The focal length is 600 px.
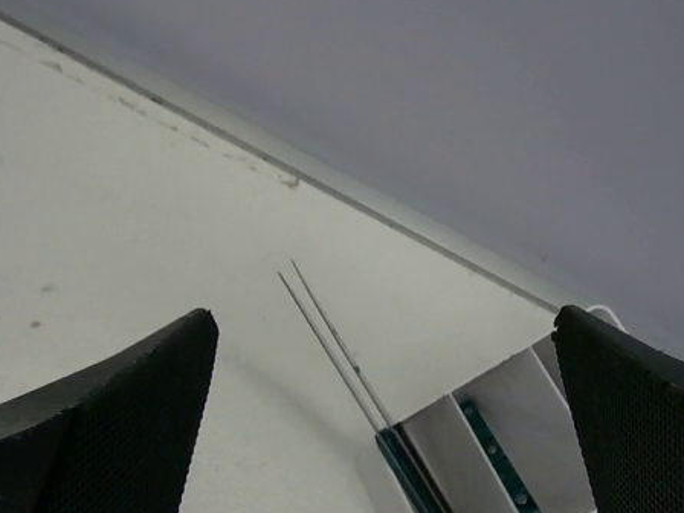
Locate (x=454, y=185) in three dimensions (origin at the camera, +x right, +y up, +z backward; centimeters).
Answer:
(9.4, 5.9, -49.4)

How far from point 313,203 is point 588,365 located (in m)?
0.40

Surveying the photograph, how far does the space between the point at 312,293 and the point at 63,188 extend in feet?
0.68

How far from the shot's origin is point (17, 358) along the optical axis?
0.41 meters

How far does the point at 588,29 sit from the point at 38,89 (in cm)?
43.7

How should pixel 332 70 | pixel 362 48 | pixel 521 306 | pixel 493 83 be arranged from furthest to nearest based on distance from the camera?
pixel 521 306 > pixel 332 70 > pixel 362 48 > pixel 493 83

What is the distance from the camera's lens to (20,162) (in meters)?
0.48

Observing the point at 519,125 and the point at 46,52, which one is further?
the point at 46,52

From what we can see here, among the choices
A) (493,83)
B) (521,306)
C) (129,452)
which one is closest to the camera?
(129,452)

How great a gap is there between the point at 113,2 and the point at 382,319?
1.144 feet

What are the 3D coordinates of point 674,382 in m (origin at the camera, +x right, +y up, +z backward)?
(0.051, -0.020, -0.089)

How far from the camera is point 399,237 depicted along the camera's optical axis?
0.51m

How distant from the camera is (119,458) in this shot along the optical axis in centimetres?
9.9

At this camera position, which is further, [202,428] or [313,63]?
[313,63]

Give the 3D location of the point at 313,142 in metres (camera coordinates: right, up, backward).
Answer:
(-0.025, 0.101, -0.534)

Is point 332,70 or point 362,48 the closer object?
point 362,48

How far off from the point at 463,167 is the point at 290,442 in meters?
0.24

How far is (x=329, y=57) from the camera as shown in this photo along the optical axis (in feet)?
1.47

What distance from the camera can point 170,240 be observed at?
0.47 meters

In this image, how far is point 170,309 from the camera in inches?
17.53

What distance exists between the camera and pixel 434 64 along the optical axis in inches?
16.01

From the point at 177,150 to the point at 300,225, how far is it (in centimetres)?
12.2

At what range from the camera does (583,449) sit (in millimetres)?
125
